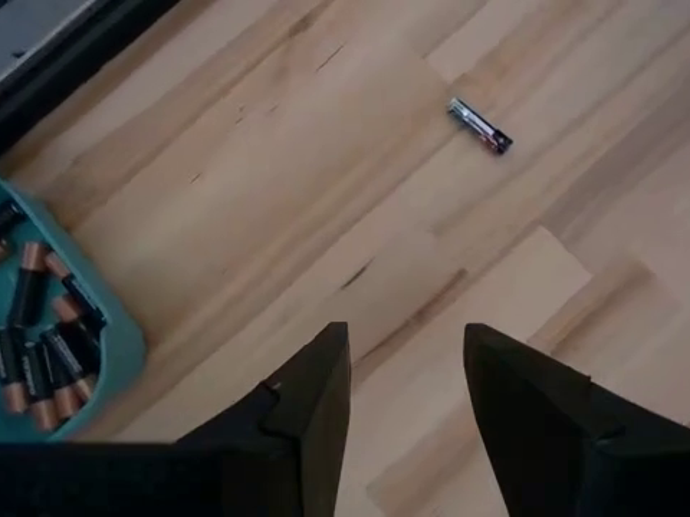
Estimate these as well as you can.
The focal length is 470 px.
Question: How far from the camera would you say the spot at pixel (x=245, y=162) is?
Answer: About 279 mm.

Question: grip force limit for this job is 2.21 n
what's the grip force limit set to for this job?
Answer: the grip force limit is 2.21 n.

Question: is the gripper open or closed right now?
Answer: the gripper is open, with a gap between its two fingers.

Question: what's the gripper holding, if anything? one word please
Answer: nothing

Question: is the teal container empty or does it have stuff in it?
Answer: it has batteries in it

